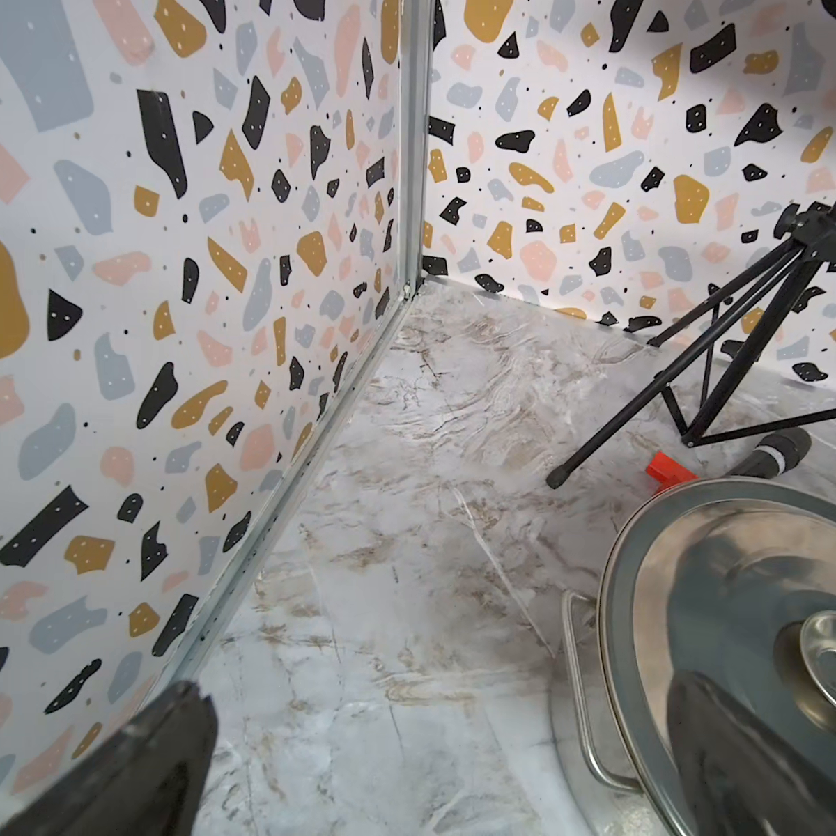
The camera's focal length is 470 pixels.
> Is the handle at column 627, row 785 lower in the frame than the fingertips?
yes
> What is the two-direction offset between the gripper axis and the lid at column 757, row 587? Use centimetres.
20.4 centimetres to the right and 13.0 centimetres down
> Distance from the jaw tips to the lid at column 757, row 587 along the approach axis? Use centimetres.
roughly 16.4 centimetres
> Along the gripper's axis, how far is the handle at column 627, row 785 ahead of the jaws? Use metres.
roughly 0.080 metres
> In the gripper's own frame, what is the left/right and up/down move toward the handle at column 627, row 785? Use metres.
0.099 metres to the right and 0.179 metres down
